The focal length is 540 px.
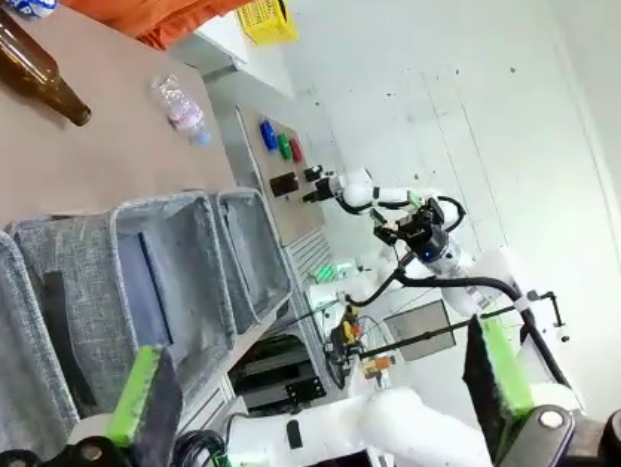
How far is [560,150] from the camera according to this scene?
3.295 m

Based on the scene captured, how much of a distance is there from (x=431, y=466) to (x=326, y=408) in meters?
0.234

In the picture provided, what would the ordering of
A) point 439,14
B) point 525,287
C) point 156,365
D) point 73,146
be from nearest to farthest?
point 156,365 < point 73,146 < point 525,287 < point 439,14

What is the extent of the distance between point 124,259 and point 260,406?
1.694 meters

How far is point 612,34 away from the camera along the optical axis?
2.456 meters

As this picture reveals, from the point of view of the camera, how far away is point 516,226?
11.207ft

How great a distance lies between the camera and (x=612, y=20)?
7.853 ft

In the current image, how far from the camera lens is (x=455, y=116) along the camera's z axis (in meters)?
3.429

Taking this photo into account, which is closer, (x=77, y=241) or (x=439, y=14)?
(x=77, y=241)

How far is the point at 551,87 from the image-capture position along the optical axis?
3260 mm

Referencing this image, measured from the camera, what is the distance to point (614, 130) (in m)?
2.886

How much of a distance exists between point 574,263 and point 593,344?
59.9 centimetres

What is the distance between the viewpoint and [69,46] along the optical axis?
0.653 m

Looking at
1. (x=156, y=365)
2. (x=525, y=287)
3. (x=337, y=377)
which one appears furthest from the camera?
(x=337, y=377)

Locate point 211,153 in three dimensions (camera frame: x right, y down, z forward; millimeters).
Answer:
(-208, -167, 1118)

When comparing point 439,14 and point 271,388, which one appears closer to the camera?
point 271,388

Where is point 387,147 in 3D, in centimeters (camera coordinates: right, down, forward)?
(51.2, -56.5, 354.0)

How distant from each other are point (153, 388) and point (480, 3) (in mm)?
3732

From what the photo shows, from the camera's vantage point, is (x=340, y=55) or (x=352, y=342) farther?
(x=340, y=55)

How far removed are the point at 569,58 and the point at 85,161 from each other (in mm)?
3355

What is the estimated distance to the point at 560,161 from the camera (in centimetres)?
330.2

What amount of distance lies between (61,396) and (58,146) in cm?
32.5

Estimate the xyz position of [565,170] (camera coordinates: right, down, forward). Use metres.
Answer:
(1.696, -0.401, 3.303)
